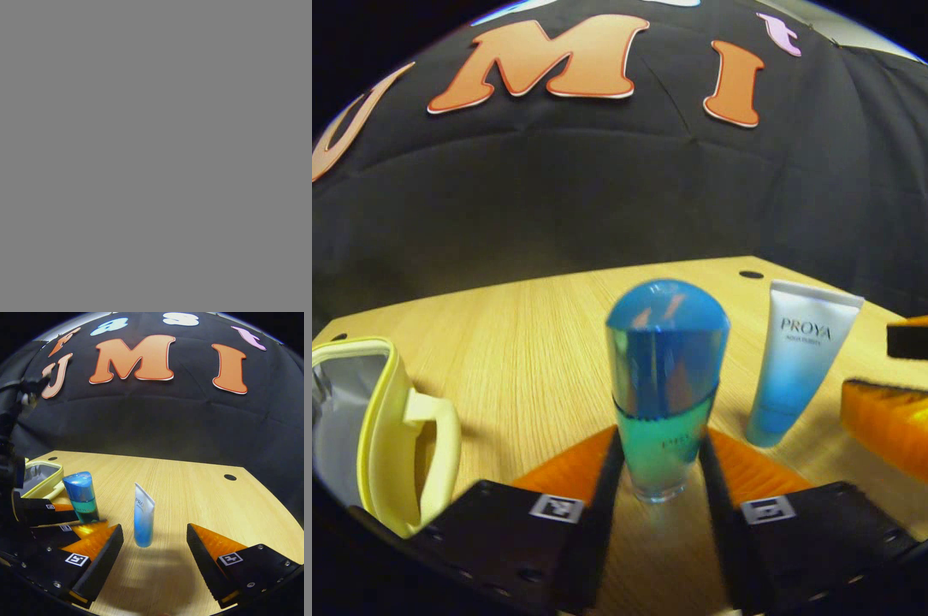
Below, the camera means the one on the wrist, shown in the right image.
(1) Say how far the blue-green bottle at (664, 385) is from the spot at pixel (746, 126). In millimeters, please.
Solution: About 639 mm.
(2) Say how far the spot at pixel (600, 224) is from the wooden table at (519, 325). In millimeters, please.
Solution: About 278 mm.
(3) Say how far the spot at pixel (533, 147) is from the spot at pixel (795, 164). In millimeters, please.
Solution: About 546 mm.
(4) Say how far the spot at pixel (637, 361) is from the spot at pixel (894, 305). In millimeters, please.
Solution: About 978 mm.
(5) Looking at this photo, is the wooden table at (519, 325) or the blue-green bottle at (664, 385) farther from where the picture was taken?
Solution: The wooden table.
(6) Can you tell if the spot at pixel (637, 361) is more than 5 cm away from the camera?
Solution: Yep.
